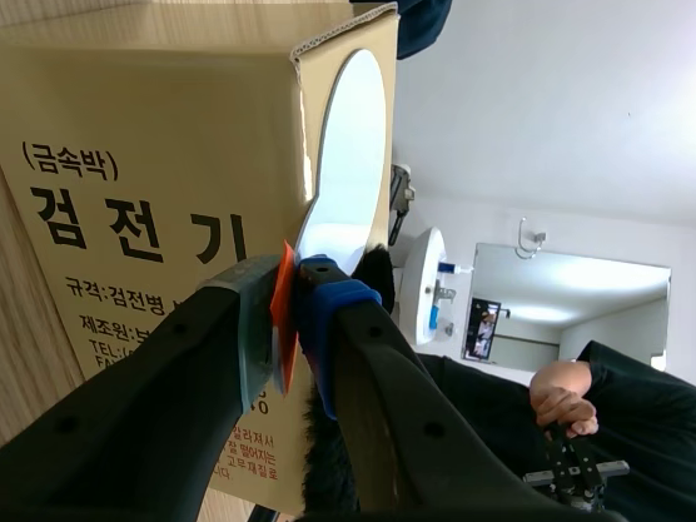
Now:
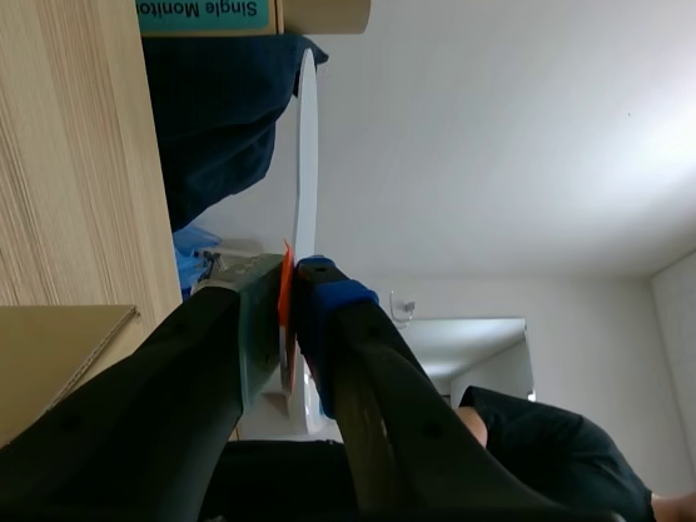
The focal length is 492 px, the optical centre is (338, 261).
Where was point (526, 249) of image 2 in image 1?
[692, 191]
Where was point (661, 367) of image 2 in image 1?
out of view
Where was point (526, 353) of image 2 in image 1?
[665, 310]
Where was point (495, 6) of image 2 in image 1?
out of view
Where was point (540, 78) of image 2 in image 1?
out of view
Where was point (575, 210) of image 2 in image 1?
out of view
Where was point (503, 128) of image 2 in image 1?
out of view
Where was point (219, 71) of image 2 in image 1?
out of view
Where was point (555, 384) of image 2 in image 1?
[691, 346]
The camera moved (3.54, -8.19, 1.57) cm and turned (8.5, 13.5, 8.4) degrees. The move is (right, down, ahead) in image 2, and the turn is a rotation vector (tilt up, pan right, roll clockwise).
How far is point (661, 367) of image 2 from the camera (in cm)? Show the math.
Same point in image 1: out of view, so can't triangulate
Depth ≈ 235.5 cm
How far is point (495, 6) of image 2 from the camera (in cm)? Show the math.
Same point in image 1: out of view, so can't triangulate
Depth ≈ 105.2 cm
